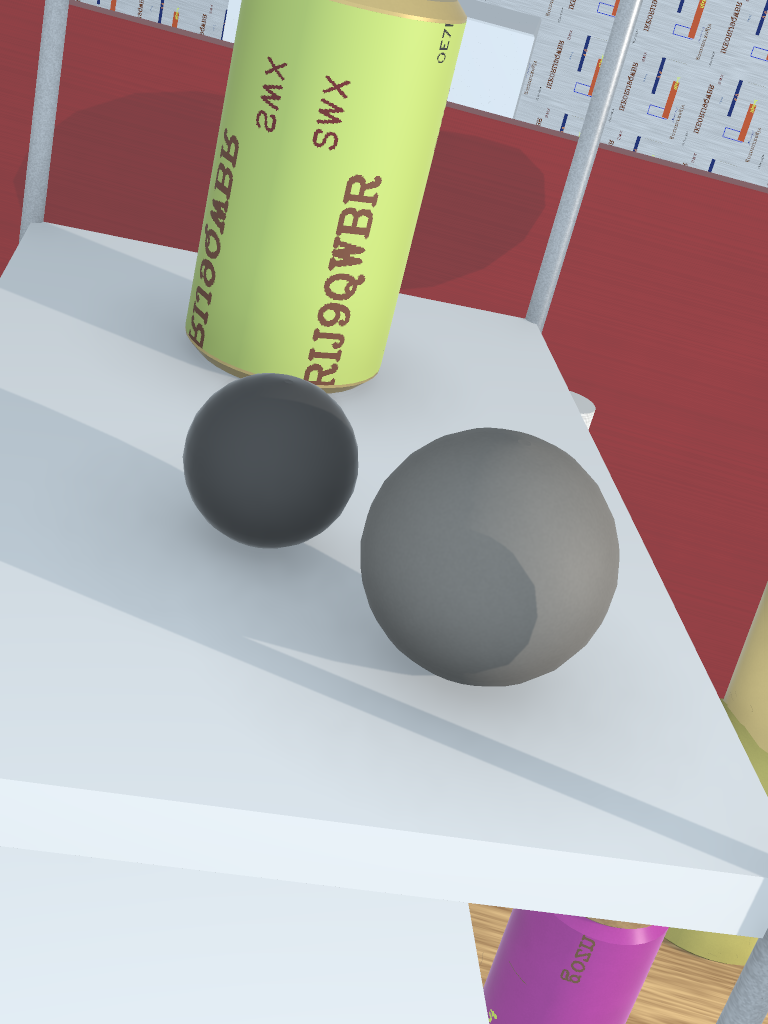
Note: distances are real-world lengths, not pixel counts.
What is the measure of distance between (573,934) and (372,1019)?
0.17 m

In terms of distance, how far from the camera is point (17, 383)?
14.98 inches

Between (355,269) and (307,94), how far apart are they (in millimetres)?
54

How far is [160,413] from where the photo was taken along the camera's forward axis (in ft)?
1.26

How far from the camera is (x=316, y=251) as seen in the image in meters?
0.40

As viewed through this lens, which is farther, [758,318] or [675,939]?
[758,318]

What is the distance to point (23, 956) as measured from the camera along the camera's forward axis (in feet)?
1.40

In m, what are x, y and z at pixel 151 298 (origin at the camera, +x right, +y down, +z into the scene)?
(-0.081, -0.075, 0.464)

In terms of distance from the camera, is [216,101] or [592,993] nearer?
[592,993]

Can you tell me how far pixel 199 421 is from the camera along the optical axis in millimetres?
315

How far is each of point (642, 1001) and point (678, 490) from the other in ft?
1.17

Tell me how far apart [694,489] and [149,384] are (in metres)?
0.61

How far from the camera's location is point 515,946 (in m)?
0.62

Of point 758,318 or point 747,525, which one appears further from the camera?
point 747,525

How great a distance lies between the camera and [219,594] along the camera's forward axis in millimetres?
308

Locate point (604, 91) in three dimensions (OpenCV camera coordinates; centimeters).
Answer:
(8.2, -15.7, 49.7)

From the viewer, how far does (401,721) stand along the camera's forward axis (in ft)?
0.92
